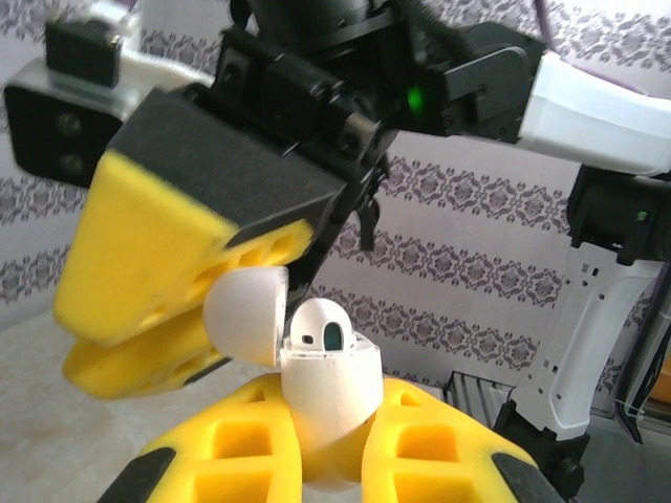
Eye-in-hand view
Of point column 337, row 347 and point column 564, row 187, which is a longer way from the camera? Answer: point column 564, row 187
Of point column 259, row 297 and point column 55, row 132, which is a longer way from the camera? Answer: point column 55, row 132
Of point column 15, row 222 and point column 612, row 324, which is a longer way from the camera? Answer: point column 15, row 222
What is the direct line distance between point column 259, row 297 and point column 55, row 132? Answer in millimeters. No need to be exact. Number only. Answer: 122
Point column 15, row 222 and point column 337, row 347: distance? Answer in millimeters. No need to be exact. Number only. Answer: 752
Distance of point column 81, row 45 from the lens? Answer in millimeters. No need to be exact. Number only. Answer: 144
